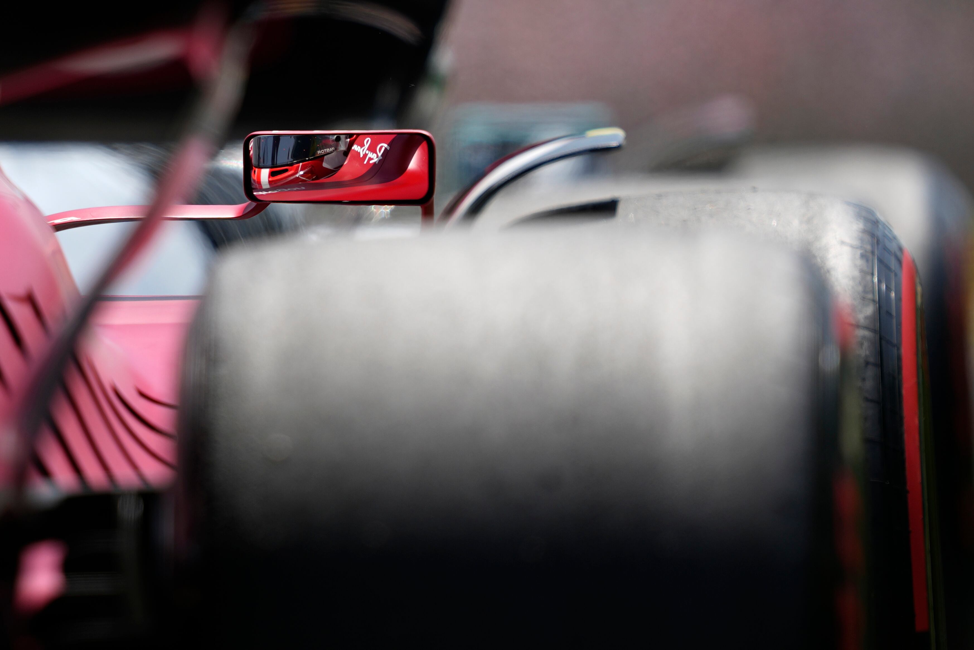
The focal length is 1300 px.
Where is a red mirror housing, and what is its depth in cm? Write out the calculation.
Pixel: (339, 167)
Edges: (244, 167), (435, 167)
Apparent size = 435 - 244 = 191 px
True size: about 17.0 cm
Depth = focal length * true size / apparent size = 1300 * 17.0 / 191 = 115.7 cm
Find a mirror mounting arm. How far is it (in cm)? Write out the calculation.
Pixel: (140, 212)
Edges: (49, 218), (267, 205)
Apparent size = sqrt((267 - 49)^2 + (218 - 205)^2) = 218 px
True size: about 21.3 cm
Depth = focal length * true size / apparent size = 1300 * 21.3 / 218 = 127.0 cm
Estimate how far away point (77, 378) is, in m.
1.098
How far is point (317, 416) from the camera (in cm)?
90.7
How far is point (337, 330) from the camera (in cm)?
92.0
